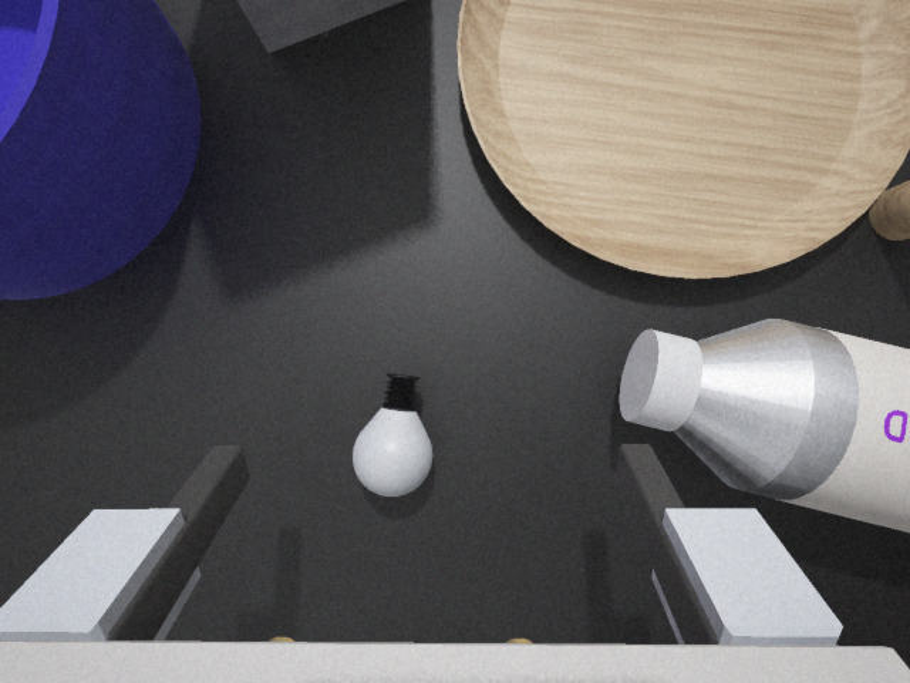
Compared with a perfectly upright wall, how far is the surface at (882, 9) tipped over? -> 57 deg
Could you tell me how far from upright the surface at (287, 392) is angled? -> 90 deg
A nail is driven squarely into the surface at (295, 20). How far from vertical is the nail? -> 90 deg
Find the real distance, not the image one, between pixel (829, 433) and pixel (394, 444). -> 0.121 m
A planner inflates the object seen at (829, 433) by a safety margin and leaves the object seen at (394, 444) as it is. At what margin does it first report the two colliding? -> 0.064 m
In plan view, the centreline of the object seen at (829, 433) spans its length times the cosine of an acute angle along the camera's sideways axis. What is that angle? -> 14 deg
